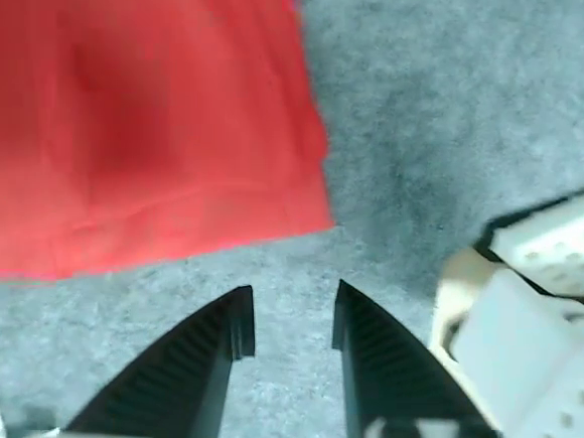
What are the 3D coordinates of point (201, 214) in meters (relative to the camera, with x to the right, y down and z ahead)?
(-0.033, -0.001, 0.165)

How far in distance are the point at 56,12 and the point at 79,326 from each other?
0.385ft

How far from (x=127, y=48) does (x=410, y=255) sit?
0.128 m

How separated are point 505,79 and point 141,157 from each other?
0.417 feet

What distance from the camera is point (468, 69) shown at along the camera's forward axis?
156 mm

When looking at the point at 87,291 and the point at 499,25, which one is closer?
the point at 499,25

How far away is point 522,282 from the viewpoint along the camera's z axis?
16.0cm

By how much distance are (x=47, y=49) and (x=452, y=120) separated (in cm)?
13.5

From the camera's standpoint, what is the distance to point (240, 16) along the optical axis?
0.141 metres

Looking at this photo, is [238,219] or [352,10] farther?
[238,219]

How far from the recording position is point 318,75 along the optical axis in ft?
0.498

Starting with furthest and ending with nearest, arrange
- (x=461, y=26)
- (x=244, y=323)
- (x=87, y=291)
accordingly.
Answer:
(x=87, y=291) → (x=461, y=26) → (x=244, y=323)

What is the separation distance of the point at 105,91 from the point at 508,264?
0.155 metres

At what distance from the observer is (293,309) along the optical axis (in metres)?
0.191

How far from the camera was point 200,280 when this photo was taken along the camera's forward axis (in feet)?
0.590

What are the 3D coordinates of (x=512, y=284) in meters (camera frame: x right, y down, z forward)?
(0.075, 0.022, 0.158)

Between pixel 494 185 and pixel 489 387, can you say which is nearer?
pixel 489 387

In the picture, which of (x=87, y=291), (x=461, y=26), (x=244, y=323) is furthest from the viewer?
(x=87, y=291)

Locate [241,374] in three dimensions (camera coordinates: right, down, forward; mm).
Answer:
(-23, 69, 203)

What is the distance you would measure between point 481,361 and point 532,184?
0.233 ft

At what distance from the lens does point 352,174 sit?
0.169 metres

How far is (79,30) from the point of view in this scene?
0.136 m

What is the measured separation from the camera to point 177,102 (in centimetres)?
14.8
